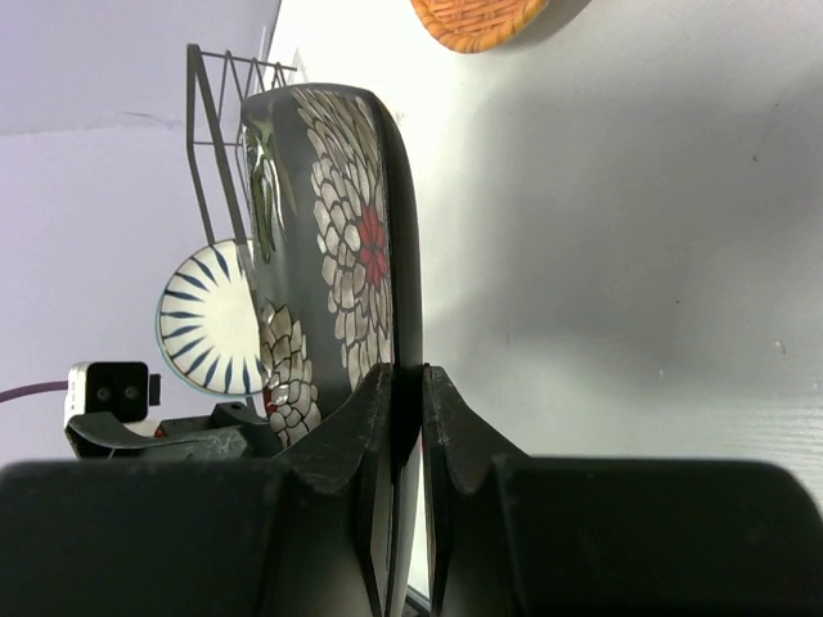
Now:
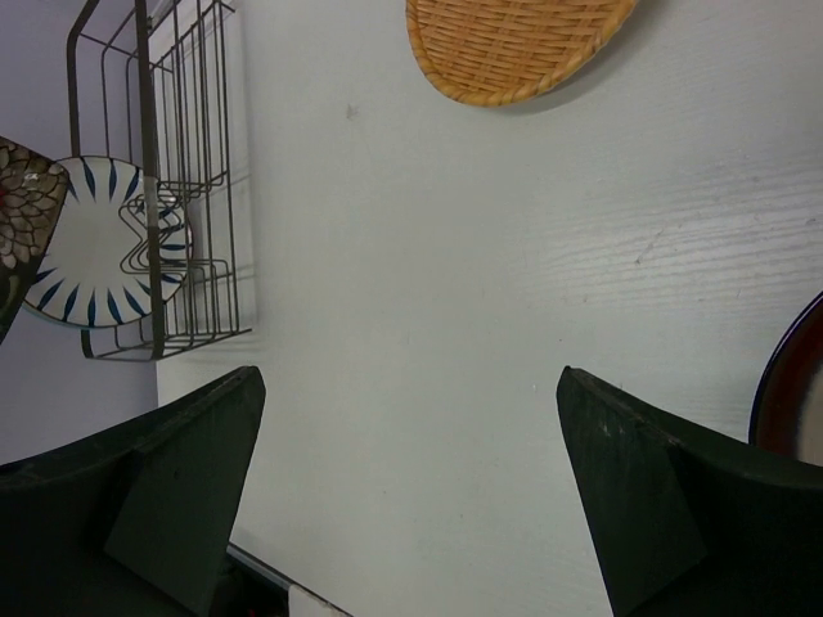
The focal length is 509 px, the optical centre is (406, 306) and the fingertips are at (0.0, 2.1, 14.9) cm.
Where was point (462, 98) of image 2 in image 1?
[476, 46]
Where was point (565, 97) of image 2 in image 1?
out of view
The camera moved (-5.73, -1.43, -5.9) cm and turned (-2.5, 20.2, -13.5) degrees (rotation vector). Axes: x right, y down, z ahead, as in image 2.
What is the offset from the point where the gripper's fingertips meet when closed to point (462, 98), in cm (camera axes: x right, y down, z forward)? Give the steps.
Match in image 1: (476, 46)
Lens distortion: small
With the camera's turn undone = (476, 46) rotated by (2.5, -20.2, 13.5) degrees = (359, 22)
Parallax in x = 359 - 462 = -103 px
Pixels from centre = 359 - 406 = -47 px
Depth = (focal length * move right - pixels from centre * move ahead) / parallax = (509 * (-5.73) - (-47) * (-5.9)) / (-103) = (-2916.57 - 277.3) / (-103) = -3193.87 / (-103) = 31.0 cm
Right of the camera = (x - centre x) * depth / focal length = (462 - 406) * 31.0 / 509 = 3.4 cm
Down from the camera = (y - centre y) * depth / focal length = (98 - 306) * 31.0 / 509 = -12.7 cm
Offset = (right, down, depth) - fingertips = (3.4, -12.7, 31.0) - (0.0, 2.1, 14.9) = (3.4, -14.8, 16.1) cm
If I closed now, would that point be between the fingertips? no
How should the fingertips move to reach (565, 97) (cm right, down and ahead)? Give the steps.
Match in image 1: out of view, so can't triangulate
Depth ≈ 29.0 cm
Right of the camera ≈ 9.1 cm
Down from the camera ≈ -12.1 cm
Offset = (right, down, depth) - fingertips = (9.1, -12.1, 29.0) - (0.0, 2.1, 14.9) = (9.1, -14.2, 14.1) cm
If I closed now, would that point be between the fingertips? no
